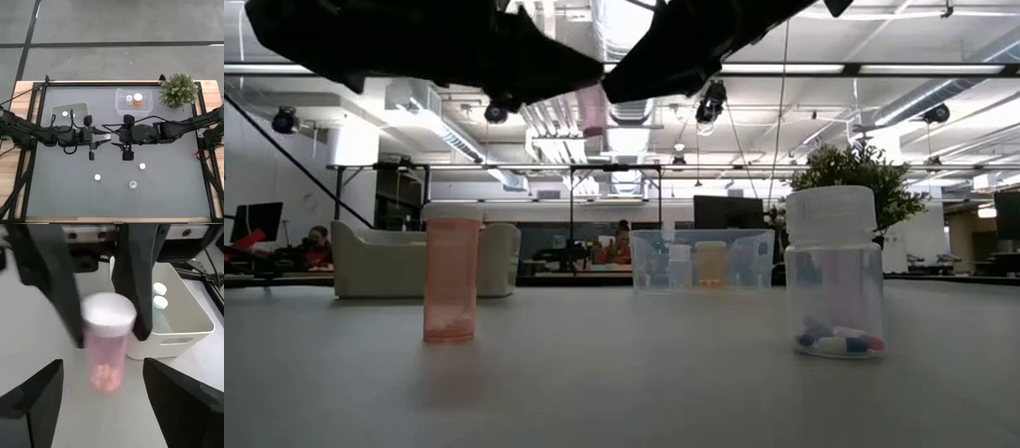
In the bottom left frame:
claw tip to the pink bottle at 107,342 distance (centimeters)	1.7
